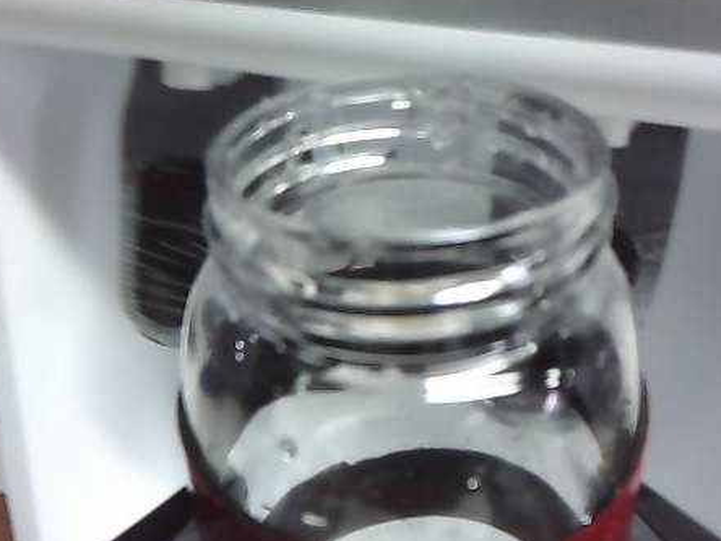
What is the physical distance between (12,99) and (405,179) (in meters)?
0.160

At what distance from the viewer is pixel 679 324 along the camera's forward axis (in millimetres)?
204

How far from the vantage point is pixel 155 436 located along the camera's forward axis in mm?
308

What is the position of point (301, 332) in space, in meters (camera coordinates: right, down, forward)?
(-0.007, 0.007, 0.083)

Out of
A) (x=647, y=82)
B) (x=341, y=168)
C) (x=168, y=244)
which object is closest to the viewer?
(x=341, y=168)

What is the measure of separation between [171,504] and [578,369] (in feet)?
0.183

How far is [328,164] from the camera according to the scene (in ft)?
0.340

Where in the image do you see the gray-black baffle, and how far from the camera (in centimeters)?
[656,210], 18.3 centimeters

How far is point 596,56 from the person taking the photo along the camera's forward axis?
0.150 meters

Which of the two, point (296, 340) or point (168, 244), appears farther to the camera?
point (168, 244)

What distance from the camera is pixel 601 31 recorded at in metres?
0.149

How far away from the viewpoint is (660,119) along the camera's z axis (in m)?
0.150

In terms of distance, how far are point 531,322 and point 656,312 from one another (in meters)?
0.139

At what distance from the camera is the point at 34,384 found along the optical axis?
0.263m

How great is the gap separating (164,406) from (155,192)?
12.4 centimetres

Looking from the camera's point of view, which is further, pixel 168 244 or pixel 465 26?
pixel 168 244

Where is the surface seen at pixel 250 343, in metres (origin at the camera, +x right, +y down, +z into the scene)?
(-0.013, 0.009, 0.087)

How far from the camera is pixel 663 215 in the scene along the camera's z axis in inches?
7.25
